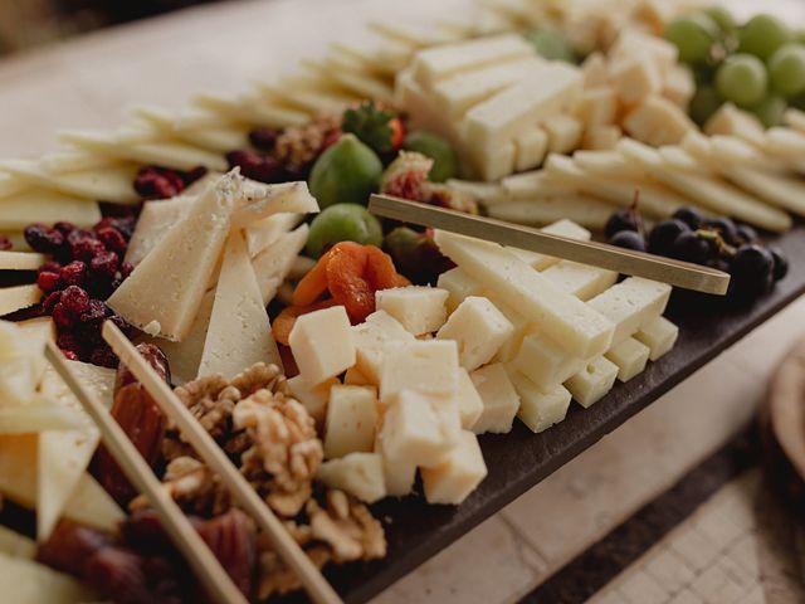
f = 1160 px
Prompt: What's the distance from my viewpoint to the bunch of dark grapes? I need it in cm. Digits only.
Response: 48

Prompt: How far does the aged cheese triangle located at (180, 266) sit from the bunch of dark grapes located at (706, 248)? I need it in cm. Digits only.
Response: 21

